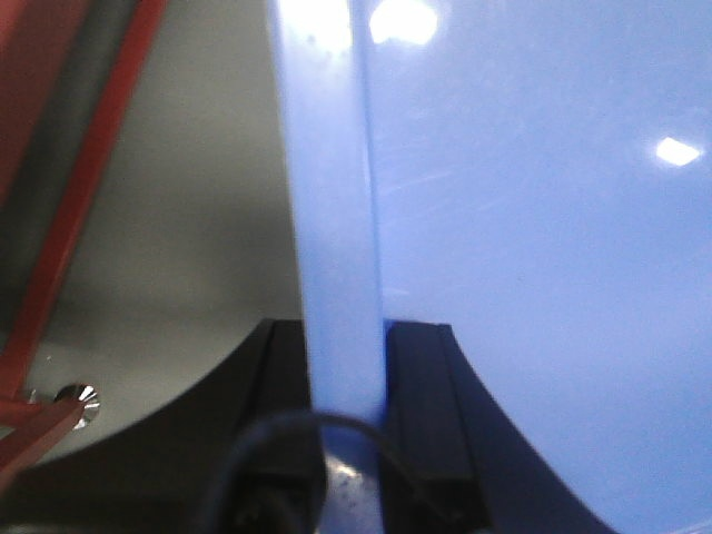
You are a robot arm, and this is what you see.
Looking at this photo, what's the depth of the point at (144, 426)? I need it in centimetres. Roughly is fine. 7 cm
the camera and the point at (393, 483) less than 10 cm apart? True or false? true
How far from the camera would you say the blue tray at pixel (534, 223) is? I need it in centimetres. Roughly is fine. 14 cm
please estimate depth for the point at (607, 335)
I need it in centimetres. Roughly is fine. 15 cm
What's the z-distance of the point at (530, 50) from the camera? I need it in centimetres. Roughly is fine. 12 cm
